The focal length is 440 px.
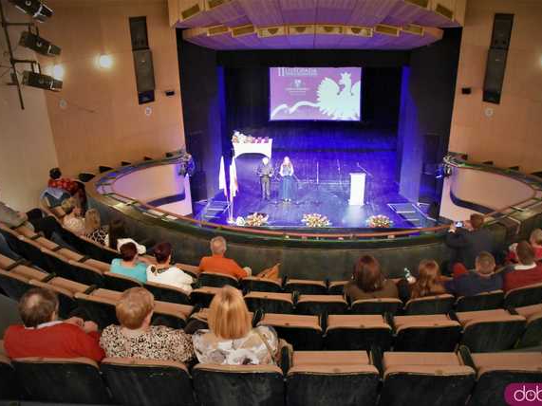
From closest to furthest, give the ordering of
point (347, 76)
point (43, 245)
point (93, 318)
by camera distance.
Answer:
point (93, 318) → point (43, 245) → point (347, 76)

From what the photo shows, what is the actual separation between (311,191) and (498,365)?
8.83 m

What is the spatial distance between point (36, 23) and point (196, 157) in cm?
449

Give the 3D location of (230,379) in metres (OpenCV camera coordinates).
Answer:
(-0.20, 0.88, 2.20)

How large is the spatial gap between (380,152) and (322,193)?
456 centimetres

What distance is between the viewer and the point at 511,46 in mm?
8407

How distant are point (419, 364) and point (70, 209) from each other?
4760 mm

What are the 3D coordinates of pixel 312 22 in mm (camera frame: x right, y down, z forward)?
(762, -3290, 7990)

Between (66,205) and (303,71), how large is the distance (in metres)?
9.19

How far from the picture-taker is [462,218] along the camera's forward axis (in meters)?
9.27

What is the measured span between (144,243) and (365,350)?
317cm

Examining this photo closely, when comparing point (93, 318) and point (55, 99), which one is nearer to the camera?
point (93, 318)

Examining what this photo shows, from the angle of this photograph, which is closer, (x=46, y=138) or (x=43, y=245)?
(x=43, y=245)

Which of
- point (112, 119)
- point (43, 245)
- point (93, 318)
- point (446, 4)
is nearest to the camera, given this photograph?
point (93, 318)

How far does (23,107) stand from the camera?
253 inches

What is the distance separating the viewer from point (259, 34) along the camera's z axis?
333 inches

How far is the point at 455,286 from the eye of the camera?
140 inches

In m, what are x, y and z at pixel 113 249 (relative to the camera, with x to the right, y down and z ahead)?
(-1.66, 0.48, 4.68)

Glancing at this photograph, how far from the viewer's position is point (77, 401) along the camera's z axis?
2.43m

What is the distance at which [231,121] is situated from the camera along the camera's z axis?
48.7 feet

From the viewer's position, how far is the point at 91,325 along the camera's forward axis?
2.65m

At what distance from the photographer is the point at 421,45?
31.2ft

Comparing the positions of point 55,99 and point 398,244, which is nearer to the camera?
point 398,244
